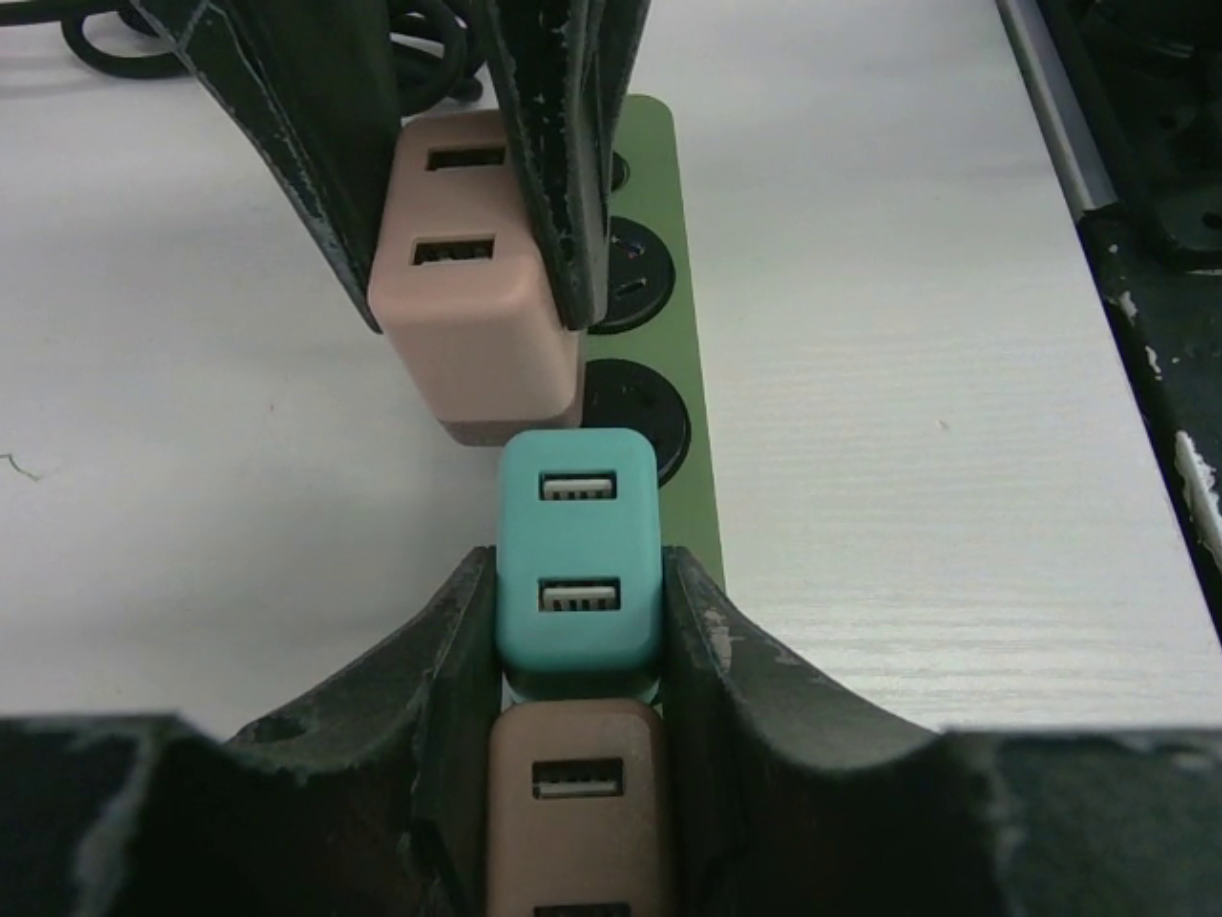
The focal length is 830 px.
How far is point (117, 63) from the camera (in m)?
0.30
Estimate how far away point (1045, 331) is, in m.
0.23
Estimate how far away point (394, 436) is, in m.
0.23
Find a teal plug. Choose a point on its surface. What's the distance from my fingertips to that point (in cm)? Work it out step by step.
Where the fingertips would meet: at (584, 564), depth ≈ 14.9 cm
Teal plug: at (579, 516), depth ≈ 12.9 cm
Ahead = object depth − fingertip depth = 12.9 − 14.9 = -2.0 cm
Right of the fingertips ≈ -0.1 cm
Down from the fingertips ≈ -1.0 cm
Straight-line distance = √(ahead² + right² + down²) = √((-2.0)² + (-0.1)² + (-1.0)²) = 2.2 cm
